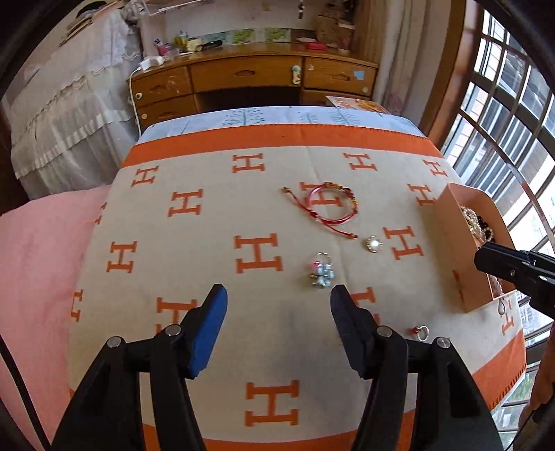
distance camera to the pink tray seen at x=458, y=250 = 203 millimeters
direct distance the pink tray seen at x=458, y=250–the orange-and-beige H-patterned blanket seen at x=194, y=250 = 327 millimeters
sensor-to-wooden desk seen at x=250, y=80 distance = 748 millimeters
